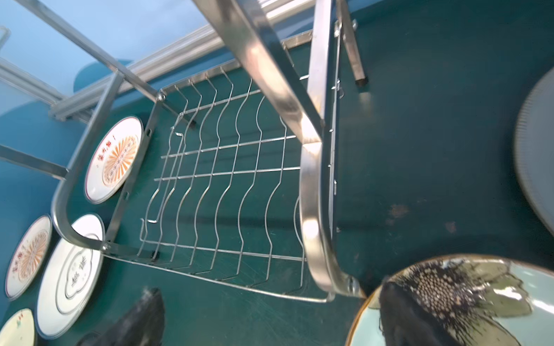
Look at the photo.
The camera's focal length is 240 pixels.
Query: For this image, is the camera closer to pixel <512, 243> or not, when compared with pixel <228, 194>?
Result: Yes.
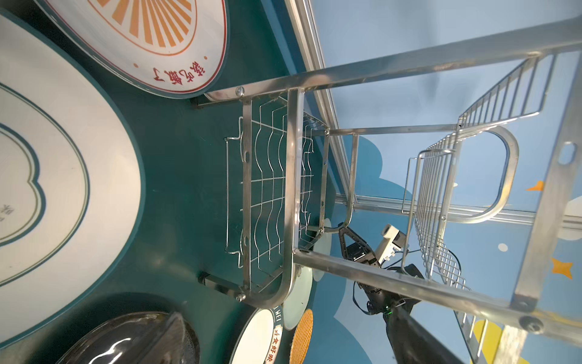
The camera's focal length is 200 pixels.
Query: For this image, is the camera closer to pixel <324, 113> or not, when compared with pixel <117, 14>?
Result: No.
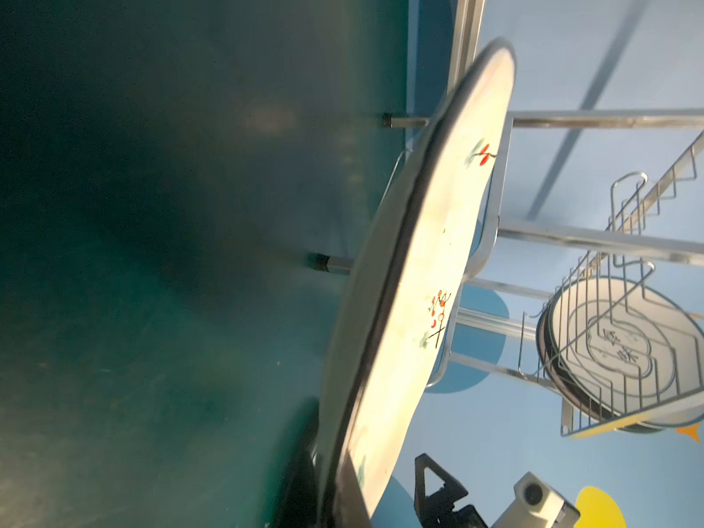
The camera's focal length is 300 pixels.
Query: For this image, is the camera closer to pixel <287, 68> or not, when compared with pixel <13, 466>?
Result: No.
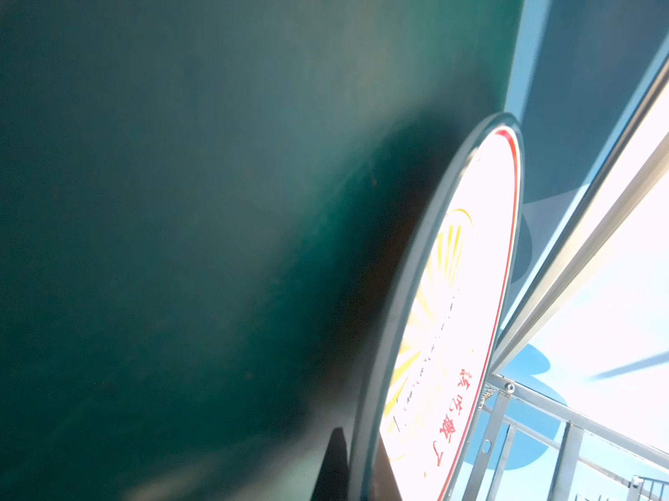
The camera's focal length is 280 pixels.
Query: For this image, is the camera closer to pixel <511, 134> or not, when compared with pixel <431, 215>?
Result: No.
